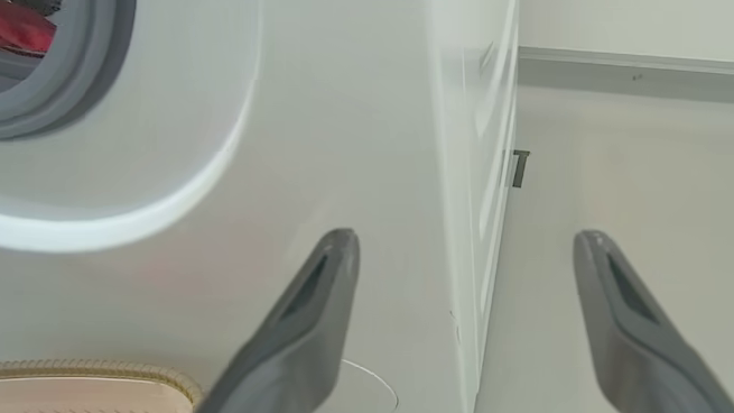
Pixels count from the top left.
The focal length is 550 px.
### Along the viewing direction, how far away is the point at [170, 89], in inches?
11.0

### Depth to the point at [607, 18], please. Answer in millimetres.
733

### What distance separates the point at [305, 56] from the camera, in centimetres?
22.3

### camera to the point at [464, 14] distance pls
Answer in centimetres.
24.3

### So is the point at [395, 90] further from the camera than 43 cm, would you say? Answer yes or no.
no

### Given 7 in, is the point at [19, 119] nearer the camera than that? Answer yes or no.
no

